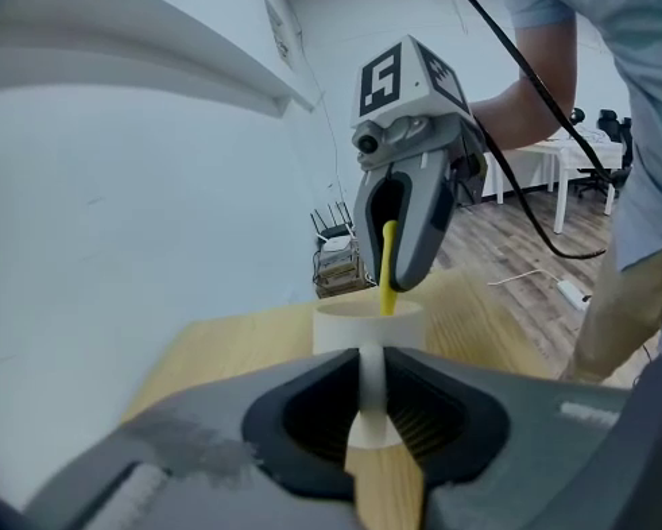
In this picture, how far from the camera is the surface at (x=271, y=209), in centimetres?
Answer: Its depth is about 95.7 centimetres.
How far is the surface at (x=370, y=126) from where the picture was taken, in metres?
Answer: That's 0.134 metres.
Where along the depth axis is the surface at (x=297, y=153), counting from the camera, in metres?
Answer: 1.376 metres.
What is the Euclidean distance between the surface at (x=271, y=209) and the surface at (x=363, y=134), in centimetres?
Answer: I get 89.2 centimetres.
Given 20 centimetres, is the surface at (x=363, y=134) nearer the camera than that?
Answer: Yes.
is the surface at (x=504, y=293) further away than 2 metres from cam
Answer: No.
